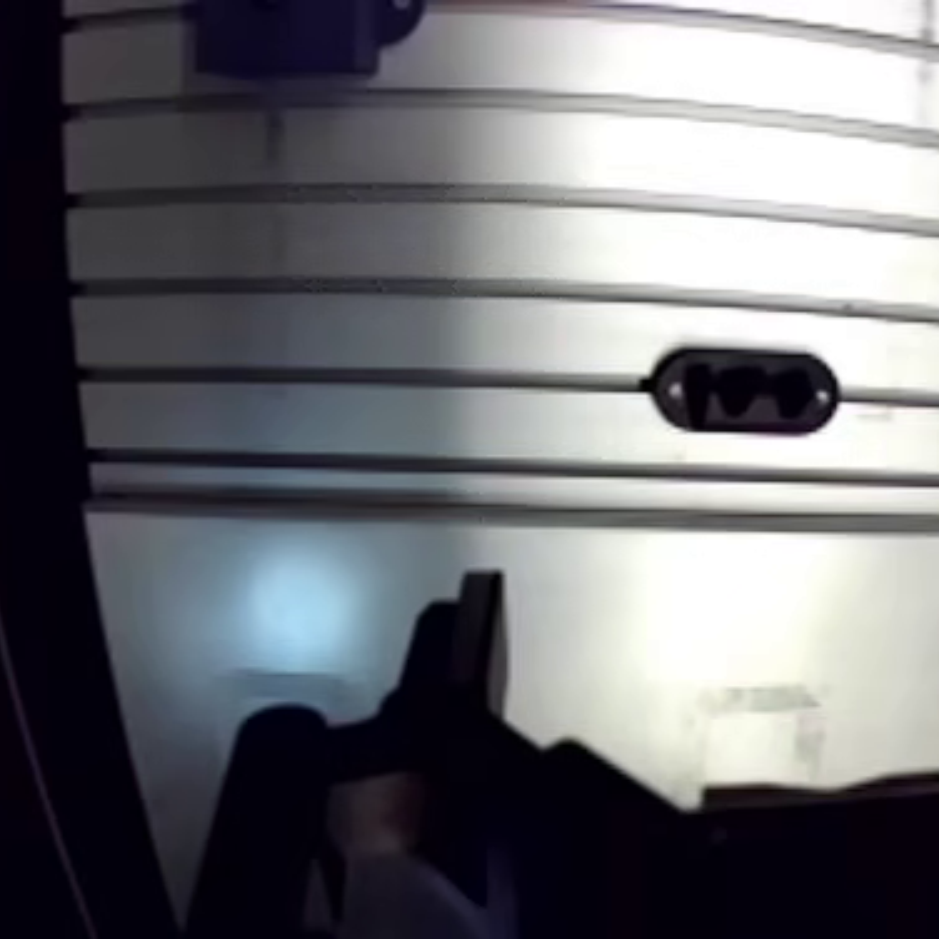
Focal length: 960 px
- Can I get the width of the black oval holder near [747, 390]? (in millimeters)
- about 45 millimeters
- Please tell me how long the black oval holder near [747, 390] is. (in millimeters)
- about 108 millimeters
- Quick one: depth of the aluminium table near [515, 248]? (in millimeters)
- about 488 millimeters
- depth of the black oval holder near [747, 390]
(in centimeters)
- about 50.2 centimeters
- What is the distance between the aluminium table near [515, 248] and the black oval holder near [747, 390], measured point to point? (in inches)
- about 5.6 inches
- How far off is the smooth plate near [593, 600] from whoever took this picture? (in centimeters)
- about 55.6 centimeters
